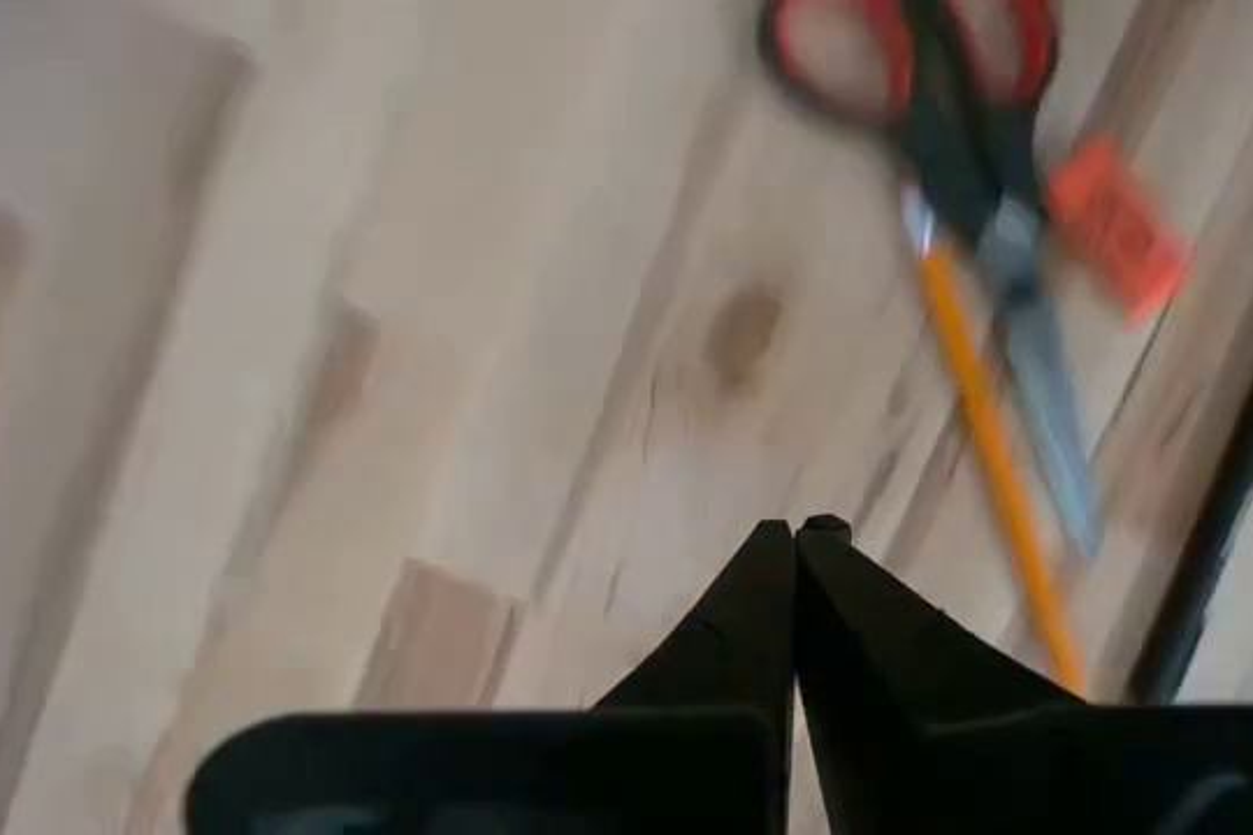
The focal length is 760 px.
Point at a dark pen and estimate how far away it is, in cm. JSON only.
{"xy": [1165, 657], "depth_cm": 22.4}
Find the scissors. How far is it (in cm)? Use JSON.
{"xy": [954, 114], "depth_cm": 19.8}
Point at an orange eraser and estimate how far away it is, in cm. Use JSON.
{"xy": [1124, 242], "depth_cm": 20.2}
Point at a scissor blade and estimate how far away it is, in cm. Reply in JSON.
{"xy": [1026, 316], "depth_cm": 20.9}
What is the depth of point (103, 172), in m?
0.207
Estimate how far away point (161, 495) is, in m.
0.220
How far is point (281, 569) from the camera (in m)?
0.223
